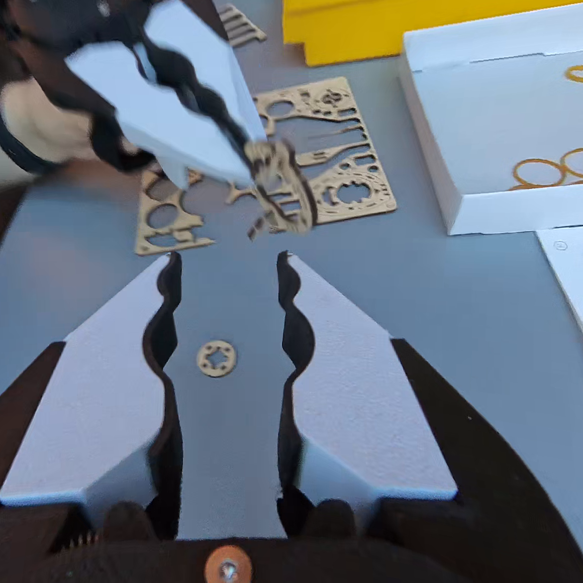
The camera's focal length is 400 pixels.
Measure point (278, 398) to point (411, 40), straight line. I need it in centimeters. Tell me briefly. A string stretched from point (278, 398) to point (411, 40) would measure 30.4 centimeters.
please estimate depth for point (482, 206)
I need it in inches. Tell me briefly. The range from the camera to point (482, 206) is 9.6 inches.
